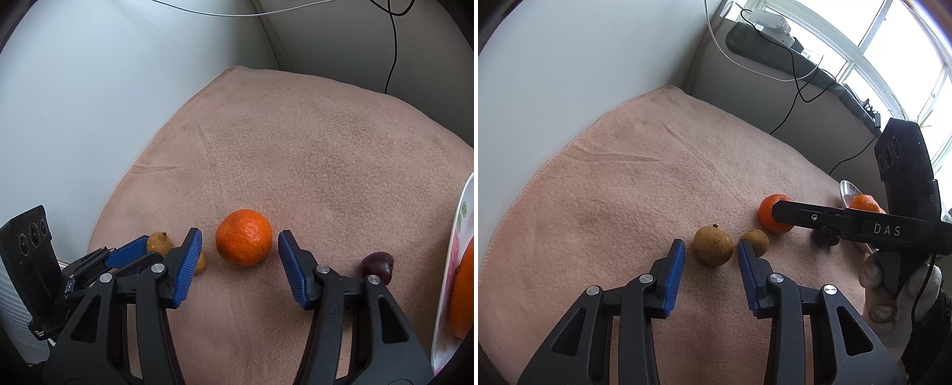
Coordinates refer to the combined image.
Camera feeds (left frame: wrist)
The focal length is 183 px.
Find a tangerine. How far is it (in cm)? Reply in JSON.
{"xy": [243, 238], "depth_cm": 11.1}
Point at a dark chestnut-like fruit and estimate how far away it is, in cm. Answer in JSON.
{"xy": [379, 265], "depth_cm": 7.7}
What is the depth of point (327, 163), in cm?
13.7
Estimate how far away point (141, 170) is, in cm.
24.5
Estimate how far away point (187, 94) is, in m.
0.265
